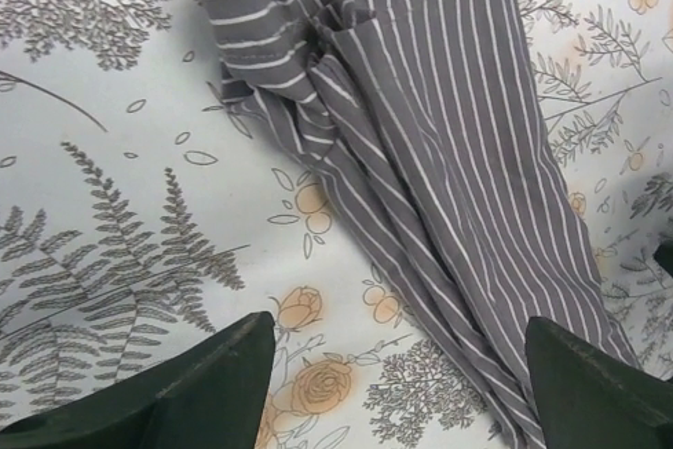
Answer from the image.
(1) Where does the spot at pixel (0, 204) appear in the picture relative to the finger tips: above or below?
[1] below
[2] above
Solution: 2
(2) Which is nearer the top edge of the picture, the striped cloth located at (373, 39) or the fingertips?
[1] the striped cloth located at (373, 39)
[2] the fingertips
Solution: 1
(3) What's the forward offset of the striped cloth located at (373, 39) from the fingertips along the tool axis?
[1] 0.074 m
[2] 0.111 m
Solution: 1
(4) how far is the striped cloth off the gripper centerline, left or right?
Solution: 0.008 m left
